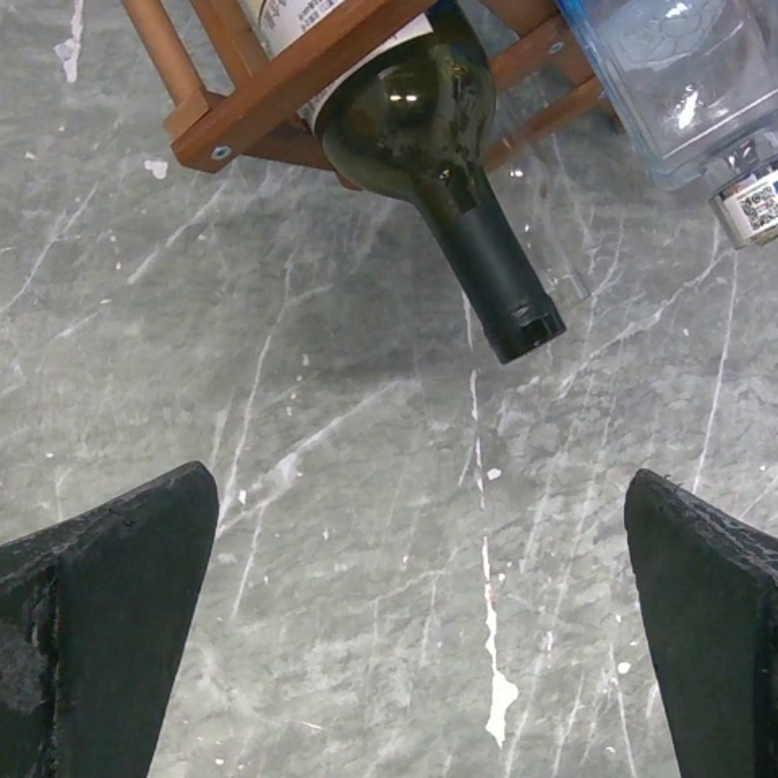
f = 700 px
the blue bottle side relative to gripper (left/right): right
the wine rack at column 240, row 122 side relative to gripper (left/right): left
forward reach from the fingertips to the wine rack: 13.7 cm
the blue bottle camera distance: 22.6 cm
